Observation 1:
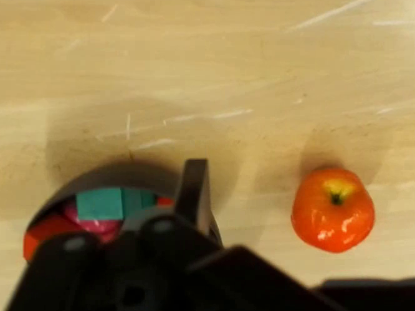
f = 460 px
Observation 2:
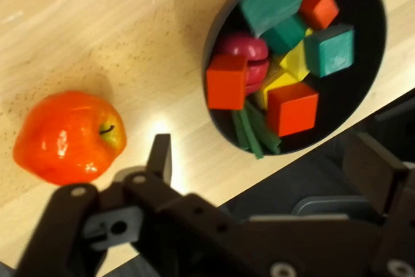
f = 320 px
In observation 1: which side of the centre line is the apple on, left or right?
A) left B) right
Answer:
B
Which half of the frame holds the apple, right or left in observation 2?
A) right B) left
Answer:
B
